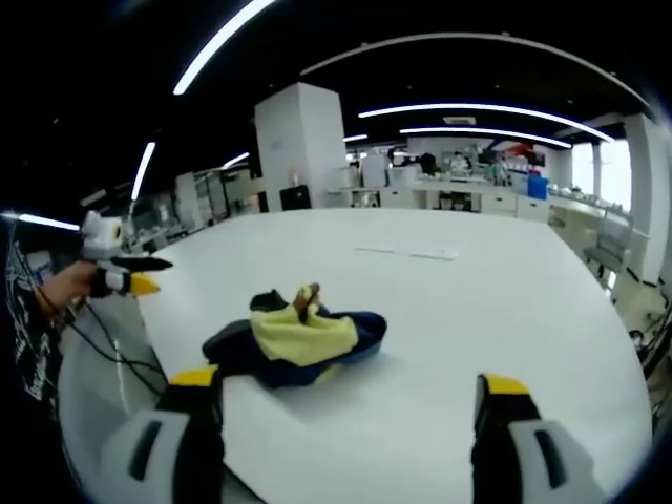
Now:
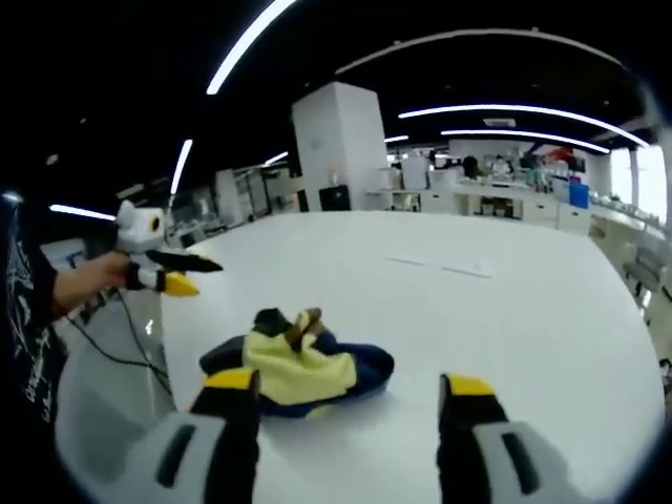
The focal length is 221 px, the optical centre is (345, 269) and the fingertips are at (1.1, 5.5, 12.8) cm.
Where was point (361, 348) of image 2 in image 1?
[355, 315]
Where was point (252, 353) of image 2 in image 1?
[267, 324]
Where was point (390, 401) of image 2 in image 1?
[387, 357]
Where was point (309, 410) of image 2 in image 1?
[318, 373]
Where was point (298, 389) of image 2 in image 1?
[316, 347]
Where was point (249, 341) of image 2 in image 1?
[259, 316]
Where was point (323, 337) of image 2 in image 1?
[322, 308]
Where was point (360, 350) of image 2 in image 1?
[355, 316]
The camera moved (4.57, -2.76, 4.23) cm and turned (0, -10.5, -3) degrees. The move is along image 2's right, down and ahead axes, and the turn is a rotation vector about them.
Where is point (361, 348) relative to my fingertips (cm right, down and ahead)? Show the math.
In image 1: (355, 315)
Lens distortion: small
Corrected for the turn = (355, 315) rotated by (0, 10.5, 3) degrees = (394, 318)
Shift in x = 394 − 361 = 33 px
Pixels from centre = 394 − 345 = 49 px
Depth = (focal length × move right − pixels from centre × move ahead) / shift = (221 × 4.57 − 49 × 4.23) / 33 = (1009.97 − 207.27) / 33 = 802.7 / 33 = 24.3 cm
Right of the camera ≈ 1.9 cm
Down from the camera ≈ 9.2 cm
Offset = (right, down, depth) − fingertips = (1.9, 9.2, 24.3) − (1.1, 5.5, 12.8) = (0.8, 3.7, 11.5) cm
Between the fingers? no
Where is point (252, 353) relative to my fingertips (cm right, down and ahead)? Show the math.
In image 1: (267, 324)
Lens distortion: too large to triangulate
Depth ≈ 20.1 cm
Right of the camera ≈ -9.5 cm
Down from the camera ≈ 8.6 cm
Offset = (right, down, depth) − fingertips = (-9.5, 8.6, 20.1) − (1.1, 5.5, 12.8) = (-10.6, 3.1, 7.3) cm
Between the fingers? no
